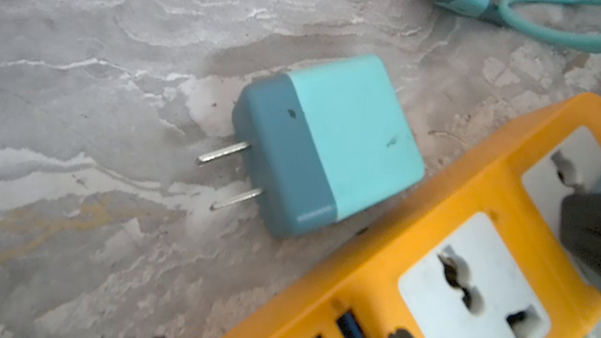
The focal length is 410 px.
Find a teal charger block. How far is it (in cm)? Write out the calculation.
Pixel: (333, 155)
Endpoints: (298, 70), (352, 214)
Size in the image = sqrt((352 - 298)^2 + (214 - 70)^2) = 154 px
Actual size: about 3.9 cm
Distance = focal length * actual size / size in the image = 410 * 3.9 / 154 = 10.4 cm
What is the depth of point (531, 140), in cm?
12.5
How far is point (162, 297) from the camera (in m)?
0.114
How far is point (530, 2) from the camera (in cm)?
17.6
